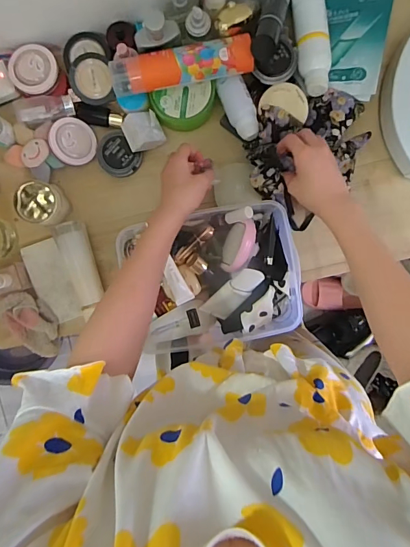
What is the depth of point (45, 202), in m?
0.581
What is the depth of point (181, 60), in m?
0.540
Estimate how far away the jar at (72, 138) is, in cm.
61.5
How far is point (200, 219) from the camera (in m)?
0.572
